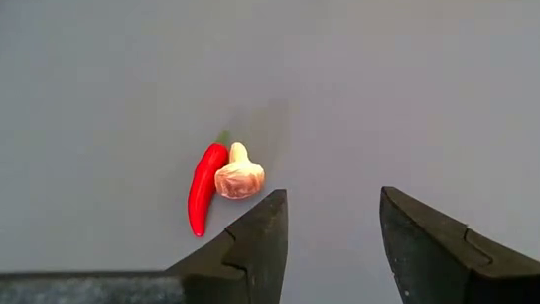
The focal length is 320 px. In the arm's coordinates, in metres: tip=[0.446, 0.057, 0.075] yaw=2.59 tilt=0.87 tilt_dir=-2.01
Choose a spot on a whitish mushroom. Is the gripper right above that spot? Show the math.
Whitish mushroom: at (240, 178)
Where the gripper would land: (338, 250)
Error right in the image: about -0.051 m
Error up in the image: about 0.035 m
Image right, in the arm's axes = (cos(yaw), sin(yaw)) = (cos(2.59), sin(2.59)) = (-0.852, 0.524)
Image up, in the arm's axes = (-sin(yaw), cos(yaw)) = (-0.524, -0.852)
Move = error right * image right + error up * image up = -0.051 * (-0.852, 0.524) + 0.035 * (-0.524, -0.852) = (0.025, -0.057) m
Target = tip + move = (0.446, 0.057) + (0.025, -0.057) = (0.471, 0.000) m
Distance to move = sqrt(0.025^2 + (-0.057)^2) = 0.062 m
Lined up (within 0.02 m)? 0.062 >= 0.02, so no
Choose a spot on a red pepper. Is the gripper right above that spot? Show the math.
Red pepper: at (204, 189)
Where the gripper would land: (338, 250)
Error right in the image: about -0.073 m
Error up in the image: about 0.033 m
Image right, in the arm's axes = (cos(yaw), sin(yaw)) = (cos(2.59), sin(2.59)) = (-0.852, 0.524)
Image up, in the arm's axes = (-sin(yaw), cos(yaw)) = (-0.524, -0.852)
Move = error right * image right + error up * image up = -0.073 * (-0.852, 0.524) + 0.033 * (-0.524, -0.852) = (0.045, -0.066) m
Target = tip + move = (0.446, 0.057) + (0.045, -0.066) = (0.491, -0.009) m
Distance to move = sqrt(0.045^2 + (-0.066)^2) = 0.080 m
Lined up (within 0.02 m)? 0.080 >= 0.02, so no
